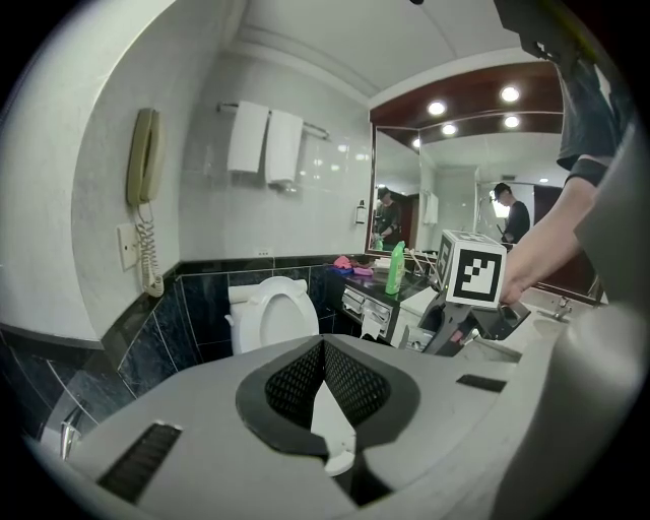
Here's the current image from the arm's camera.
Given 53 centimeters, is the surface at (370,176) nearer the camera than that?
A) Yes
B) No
B
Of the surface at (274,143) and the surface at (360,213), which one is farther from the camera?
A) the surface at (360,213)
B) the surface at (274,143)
A
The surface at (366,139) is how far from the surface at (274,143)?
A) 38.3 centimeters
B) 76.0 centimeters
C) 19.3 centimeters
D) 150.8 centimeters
B
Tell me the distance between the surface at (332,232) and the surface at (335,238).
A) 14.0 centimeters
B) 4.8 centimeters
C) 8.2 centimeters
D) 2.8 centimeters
B
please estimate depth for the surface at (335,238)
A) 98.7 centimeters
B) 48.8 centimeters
A
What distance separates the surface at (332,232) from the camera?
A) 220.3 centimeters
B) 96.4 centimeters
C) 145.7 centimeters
B
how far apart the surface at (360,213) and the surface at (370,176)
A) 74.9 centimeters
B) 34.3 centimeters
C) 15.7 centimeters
B
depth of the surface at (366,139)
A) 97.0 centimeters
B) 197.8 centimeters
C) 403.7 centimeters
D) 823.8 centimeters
A
